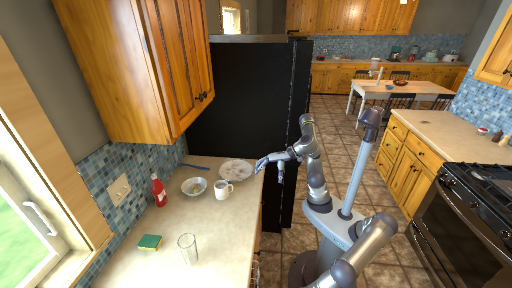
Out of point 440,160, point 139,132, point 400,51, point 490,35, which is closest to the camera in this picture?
point 139,132

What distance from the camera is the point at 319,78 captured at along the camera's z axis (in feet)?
18.419

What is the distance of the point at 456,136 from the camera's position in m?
1.926

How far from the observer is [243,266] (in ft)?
3.017

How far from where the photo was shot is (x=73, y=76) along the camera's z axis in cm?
74.7

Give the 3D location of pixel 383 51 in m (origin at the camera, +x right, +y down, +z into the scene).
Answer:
(3.420, -2.482, 5.555)

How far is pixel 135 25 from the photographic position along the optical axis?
2.168 ft

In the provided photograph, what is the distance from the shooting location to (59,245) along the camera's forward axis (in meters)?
0.824

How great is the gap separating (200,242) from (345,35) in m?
6.165

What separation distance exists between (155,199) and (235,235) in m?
0.510

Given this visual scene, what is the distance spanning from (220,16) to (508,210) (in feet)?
9.413

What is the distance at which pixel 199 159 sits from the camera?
162.8cm

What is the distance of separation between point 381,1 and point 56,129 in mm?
6335

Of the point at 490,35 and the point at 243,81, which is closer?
the point at 243,81

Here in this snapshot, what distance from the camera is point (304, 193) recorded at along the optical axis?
8.424 feet

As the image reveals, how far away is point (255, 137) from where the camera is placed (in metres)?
1.536

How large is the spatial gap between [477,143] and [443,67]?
4681mm

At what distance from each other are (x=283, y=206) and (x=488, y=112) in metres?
2.162

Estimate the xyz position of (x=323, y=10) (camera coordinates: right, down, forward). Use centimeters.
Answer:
(163.2, -322.7, 500.5)

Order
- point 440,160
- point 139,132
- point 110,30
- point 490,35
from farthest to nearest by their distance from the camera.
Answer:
point 490,35 > point 440,160 > point 139,132 > point 110,30

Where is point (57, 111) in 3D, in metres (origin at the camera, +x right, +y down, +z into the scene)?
(-0.671, -0.110, 0.700)

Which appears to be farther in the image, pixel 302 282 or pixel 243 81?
pixel 302 282
